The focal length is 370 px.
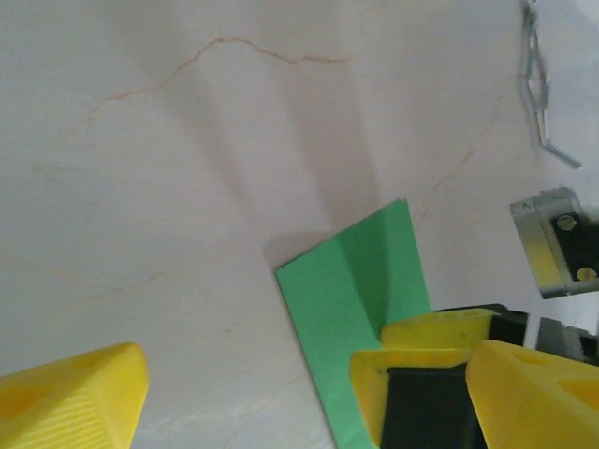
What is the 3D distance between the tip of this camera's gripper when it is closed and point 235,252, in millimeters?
84

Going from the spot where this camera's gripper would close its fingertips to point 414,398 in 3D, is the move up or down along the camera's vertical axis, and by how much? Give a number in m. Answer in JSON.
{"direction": "down", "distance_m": 0.033}

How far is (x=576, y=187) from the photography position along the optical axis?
36.0cm

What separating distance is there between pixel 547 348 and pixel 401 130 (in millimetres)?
136

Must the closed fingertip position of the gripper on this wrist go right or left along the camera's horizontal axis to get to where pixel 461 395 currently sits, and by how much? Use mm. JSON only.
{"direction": "right", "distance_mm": 57}

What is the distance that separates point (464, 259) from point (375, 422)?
15.4 centimetres

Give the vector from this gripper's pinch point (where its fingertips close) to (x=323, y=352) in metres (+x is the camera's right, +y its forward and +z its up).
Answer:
(0.011, 0.106, -0.035)

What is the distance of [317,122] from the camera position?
7.41 inches

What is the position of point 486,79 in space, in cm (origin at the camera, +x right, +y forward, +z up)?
(13.6, 26.6, 10.5)

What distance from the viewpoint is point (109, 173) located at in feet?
0.45

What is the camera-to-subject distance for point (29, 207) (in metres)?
0.13

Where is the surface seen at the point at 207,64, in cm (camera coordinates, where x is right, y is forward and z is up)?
(-3.9, 15.6, 6.8)

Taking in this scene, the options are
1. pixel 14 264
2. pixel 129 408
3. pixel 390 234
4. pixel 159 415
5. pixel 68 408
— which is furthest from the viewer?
pixel 390 234

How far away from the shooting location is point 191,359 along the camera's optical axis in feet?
0.53

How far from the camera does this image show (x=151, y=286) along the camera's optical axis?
14.9 centimetres

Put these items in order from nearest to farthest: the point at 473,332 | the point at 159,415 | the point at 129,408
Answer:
the point at 129,408
the point at 159,415
the point at 473,332

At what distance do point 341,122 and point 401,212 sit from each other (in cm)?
6.9

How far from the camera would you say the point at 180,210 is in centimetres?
15.4

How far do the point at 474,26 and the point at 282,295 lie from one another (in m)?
0.23

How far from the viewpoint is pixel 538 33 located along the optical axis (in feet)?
0.99

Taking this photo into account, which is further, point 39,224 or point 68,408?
point 39,224

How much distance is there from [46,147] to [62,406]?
9.8cm

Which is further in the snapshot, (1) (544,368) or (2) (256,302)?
(2) (256,302)

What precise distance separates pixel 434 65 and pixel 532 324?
24.7 cm

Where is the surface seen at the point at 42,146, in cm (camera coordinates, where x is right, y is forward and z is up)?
(-8.9, 12.7, 2.7)

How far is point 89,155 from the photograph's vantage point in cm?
13.4

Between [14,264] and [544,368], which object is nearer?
[544,368]
